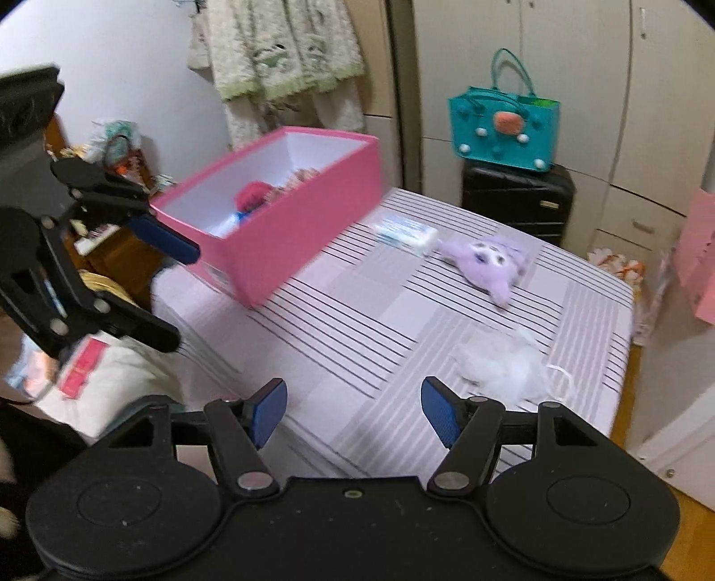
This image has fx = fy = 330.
Is point (x=498, y=309) or is point (x=514, y=159) the farther one from the camera?
Point (x=514, y=159)
Which of these is closer to the viewer: point (x=419, y=273) or point (x=130, y=363)?
Point (x=419, y=273)
From the camera's point of view, is point (x=207, y=384) more than 50 cm away?
No
Can you estimate how far point (x=419, y=273) is from point (x=514, y=159) in centimeters?
About 65.9 cm
Please verify whether the lens is less than 30 cm from point (x=289, y=148).
No
From this vantage point, how far off is point (x=378, y=444) in centimeters?
About 25.5 cm
Roughly how far is point (x=498, y=309) from point (x=130, y=363) in the actual scene in centimeters?
About 75.4 cm
How far apart are point (x=289, y=148) and point (x=378, y=444) in real space, point to point in centimeters?
About 50.8 cm
